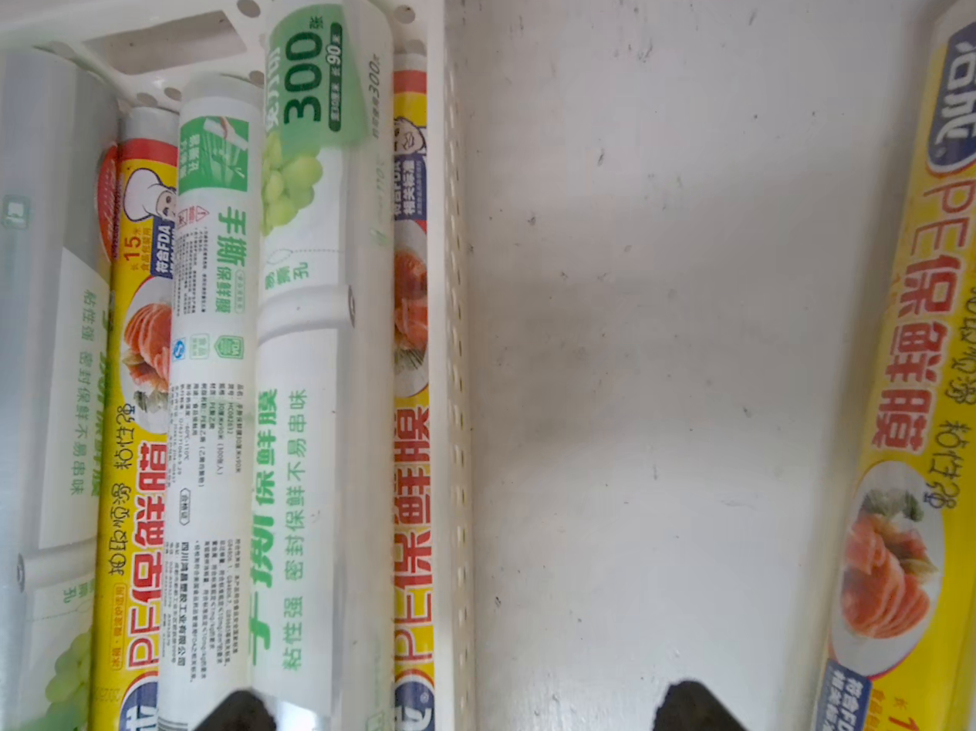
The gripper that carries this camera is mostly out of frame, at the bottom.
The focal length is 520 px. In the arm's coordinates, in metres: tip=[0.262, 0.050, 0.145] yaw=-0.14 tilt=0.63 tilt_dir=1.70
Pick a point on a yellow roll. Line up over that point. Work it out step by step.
Yellow roll: pixel (953, 422)
Where the gripper would land: (509, 599)
Gap right in the picture ≈ 0.148 m
Gap up in the picture ≈ 0.064 m
Picture right, in the arm's axes = (cos(yaw), sin(yaw)) = (cos(-0.14), sin(-0.14)) = (0.990, -0.140)
Picture up, in the arm's axes = (-sin(yaw), cos(yaw)) = (0.140, 0.990)
Move = gap right * picture right + gap up * picture up = 0.148 * (0.990, -0.140) + 0.064 * (0.140, 0.990) = (0.155, 0.043) m
Goal = tip + move = (0.262, 0.050) + (0.155, 0.043) = (0.417, 0.093) m
Distance to move = sqrt(0.155^2 + 0.043^2) = 0.161 m
Already lined up (within 0.02 m)? 0.161 >= 0.02, so no
